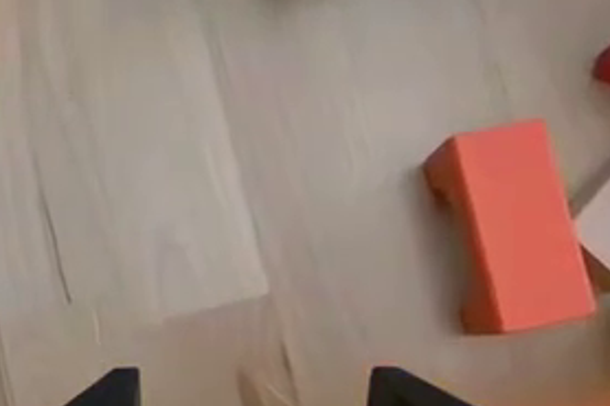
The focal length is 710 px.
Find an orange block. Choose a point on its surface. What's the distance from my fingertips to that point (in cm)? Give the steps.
Where the fingertips would meet: pixel (272, 404), depth ≈ 10.9 cm
Orange block: pixel (490, 172), depth ≈ 21.2 cm
Forward = object depth - fingertip depth = 21.2 - 10.9 = 10.3 cm
Right of the fingertips ≈ 7.5 cm
Down from the fingertips ≈ -5.2 cm
Straight-line distance = sqrt(forward^2 + right^2 + down^2) = sqrt(10.3^2 + 7.5^2 + (-5.2)^2) = 13.8 cm
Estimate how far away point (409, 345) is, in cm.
23.8
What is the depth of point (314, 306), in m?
0.241
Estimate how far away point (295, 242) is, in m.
0.243
